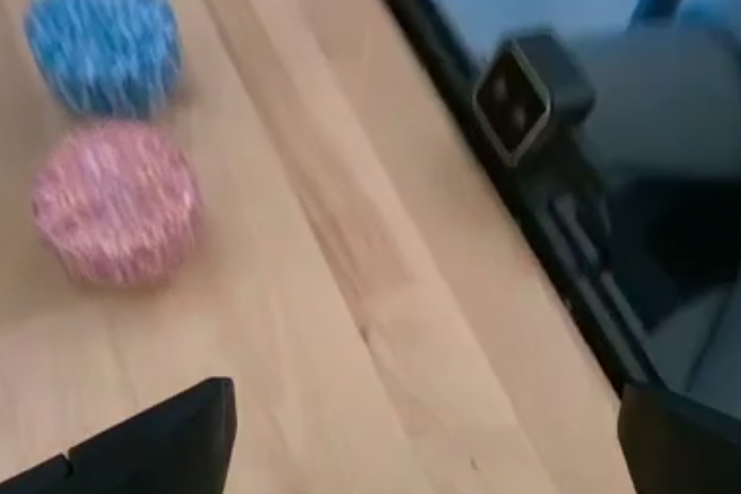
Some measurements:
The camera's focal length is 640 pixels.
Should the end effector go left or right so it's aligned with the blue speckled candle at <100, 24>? It's left for the blue speckled candle at <100, 24>.
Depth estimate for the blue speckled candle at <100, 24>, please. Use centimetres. Maybe 28 cm.
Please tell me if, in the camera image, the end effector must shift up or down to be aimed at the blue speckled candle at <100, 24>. Up, in its own frame.
